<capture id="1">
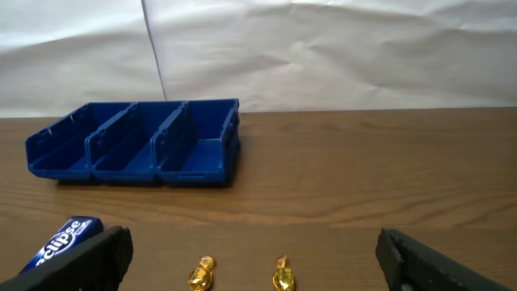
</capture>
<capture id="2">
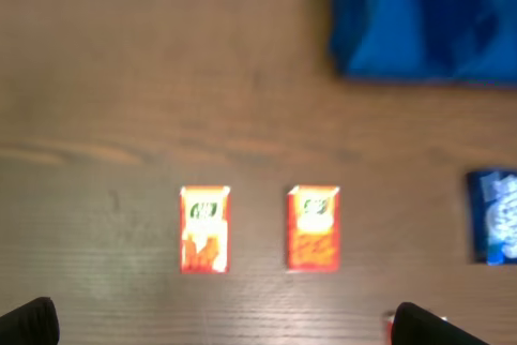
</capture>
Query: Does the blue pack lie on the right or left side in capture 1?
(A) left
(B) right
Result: A
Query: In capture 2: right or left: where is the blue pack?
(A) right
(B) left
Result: A
